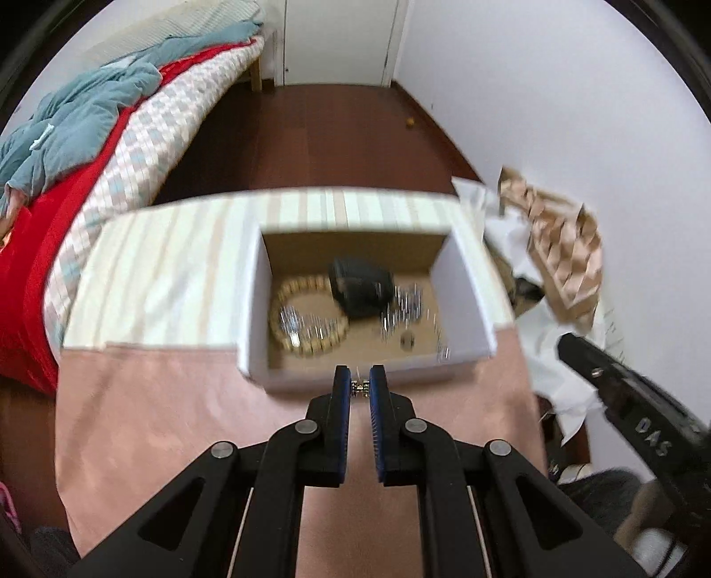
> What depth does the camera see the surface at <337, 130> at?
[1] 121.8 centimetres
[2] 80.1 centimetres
1
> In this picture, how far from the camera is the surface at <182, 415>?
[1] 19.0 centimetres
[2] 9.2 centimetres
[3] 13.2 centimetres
1
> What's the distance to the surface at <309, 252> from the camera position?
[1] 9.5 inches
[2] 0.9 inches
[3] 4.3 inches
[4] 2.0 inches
1
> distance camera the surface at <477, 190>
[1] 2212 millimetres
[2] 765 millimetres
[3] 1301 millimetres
2
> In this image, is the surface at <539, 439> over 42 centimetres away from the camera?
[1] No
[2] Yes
1
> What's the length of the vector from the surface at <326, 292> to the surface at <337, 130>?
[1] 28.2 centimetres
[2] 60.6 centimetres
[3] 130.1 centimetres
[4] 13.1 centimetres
3
